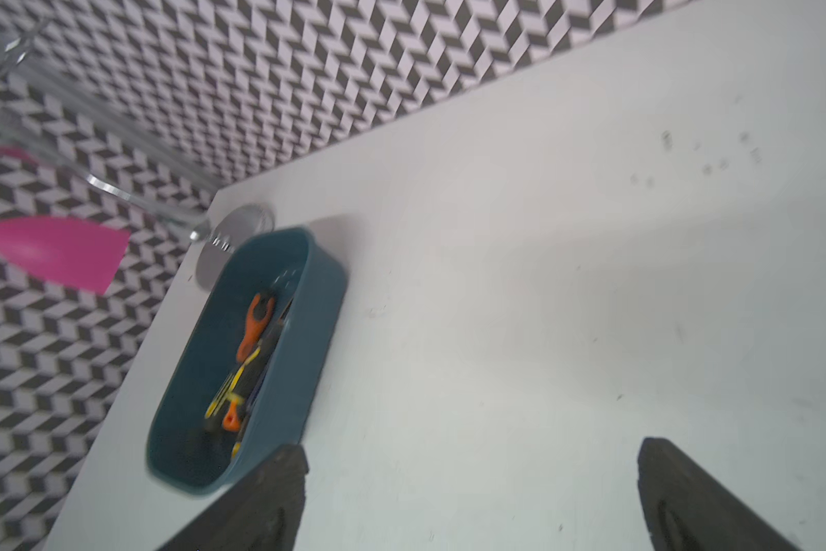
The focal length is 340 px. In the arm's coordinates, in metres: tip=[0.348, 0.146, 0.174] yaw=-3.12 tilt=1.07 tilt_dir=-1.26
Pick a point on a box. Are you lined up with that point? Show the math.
Box: pixel (294, 361)
Going straight down, the gripper lands at: (572, 468)
Gap right in the image ~ -0.235 m
Gap up in the image ~ 0.080 m
Image right, in the arm's axes = (cos(yaw), sin(yaw)) = (cos(-3.12), sin(-3.12)) = (-1.000, -0.022)
Image up, in the arm's axes = (-sin(yaw), cos(yaw)) = (0.022, -1.000)
Move = gap right * image right + gap up * image up = -0.235 * (-1.000, -0.022) + 0.080 * (0.022, -1.000) = (0.237, -0.075) m
Target = tip + move = (0.348, 0.146) + (0.237, -0.075) = (0.585, 0.071) m
Length of the move = sqrt(0.237**2 + (-0.075)**2) = 0.249 m
Lined up (within 0.02 m)? 0.249 >= 0.02, so no
